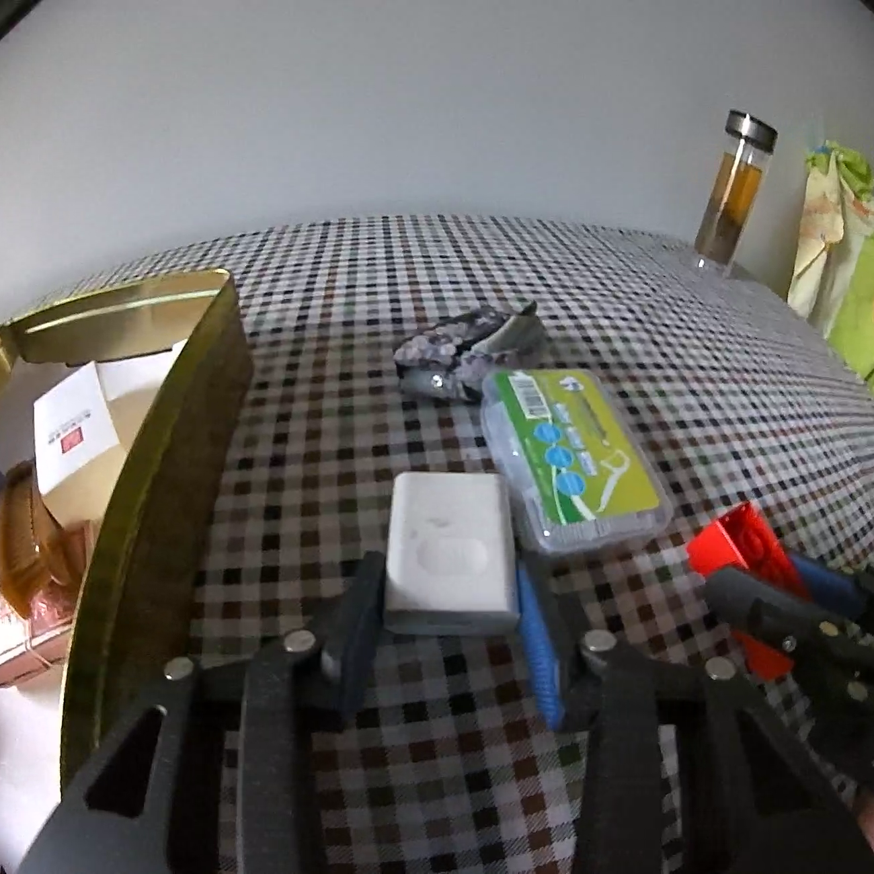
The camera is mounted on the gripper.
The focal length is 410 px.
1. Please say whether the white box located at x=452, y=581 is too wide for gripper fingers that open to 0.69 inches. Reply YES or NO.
YES
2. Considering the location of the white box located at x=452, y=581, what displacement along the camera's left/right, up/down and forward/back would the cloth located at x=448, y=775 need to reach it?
right: 0.0 inches; up: 2.1 inches; forward: 0.7 inches
